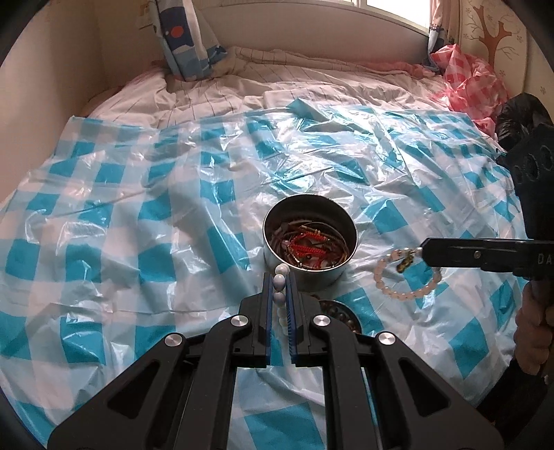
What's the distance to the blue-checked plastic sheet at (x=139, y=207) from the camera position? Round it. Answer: ~29 cm
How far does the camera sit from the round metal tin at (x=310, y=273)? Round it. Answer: ~18 cm
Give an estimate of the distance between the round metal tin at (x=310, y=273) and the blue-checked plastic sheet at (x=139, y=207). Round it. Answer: ~28 cm
